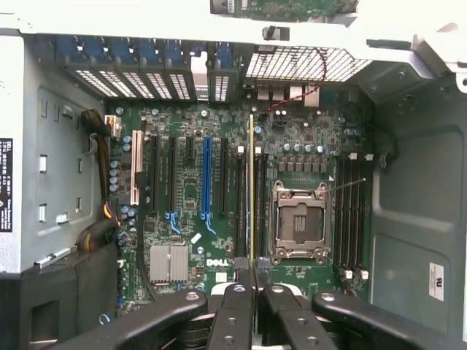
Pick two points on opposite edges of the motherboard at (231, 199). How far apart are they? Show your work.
Real span ≈ 30.9 cm
Opposite edges: (118, 204), (370, 194)
Span in the image = √((370 - 118)² + (204 - 194)²) = 252 px
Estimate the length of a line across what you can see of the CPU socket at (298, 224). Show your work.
Real span ≈ 8.3 cm
Opposite edges: (298, 257), (300, 190)
Span in the image = √((300 - 298)² + (257 - 190)²) = 67 px
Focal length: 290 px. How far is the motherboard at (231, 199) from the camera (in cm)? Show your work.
Distance from the camera = focal length × real span / span in the image = 290 × 30.9 / 252 = 35.6 cm
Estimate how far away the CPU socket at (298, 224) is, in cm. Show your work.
Distance from the camera = focal length × real span / span in the image = 290 × 8.3 / 67 = 35.9 cm
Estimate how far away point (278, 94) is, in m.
0.339
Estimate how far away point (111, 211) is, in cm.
30.6
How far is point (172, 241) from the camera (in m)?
0.347
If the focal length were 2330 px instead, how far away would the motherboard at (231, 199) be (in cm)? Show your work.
Distance from the camera = focal length × real span / span in the image = 2330 × 30.9 / 252 = 285.7 cm
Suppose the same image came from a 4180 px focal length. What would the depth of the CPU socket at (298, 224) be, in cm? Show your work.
Distance from the camera = focal length × real span / span in the image = 4180 × 8.3 / 67 = 517.8 cm
